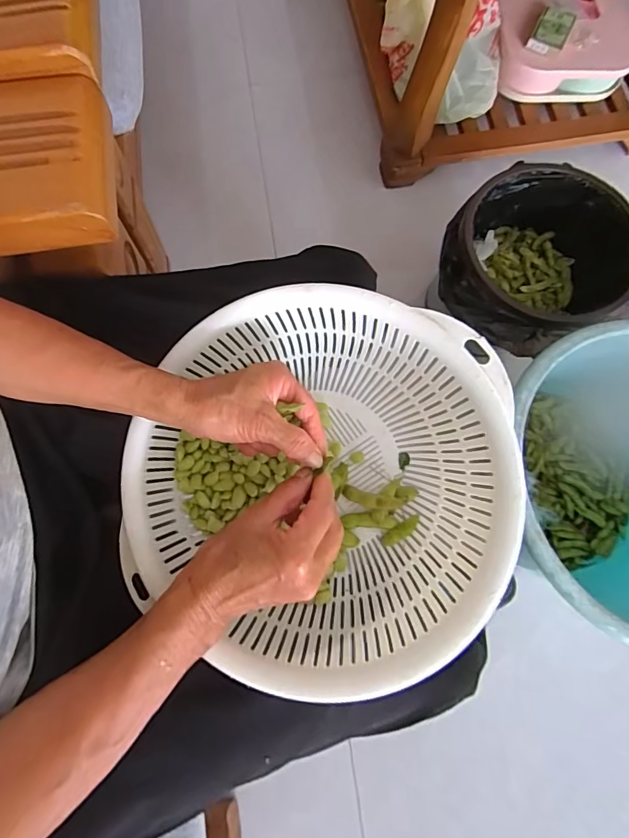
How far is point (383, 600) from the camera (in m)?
0.289
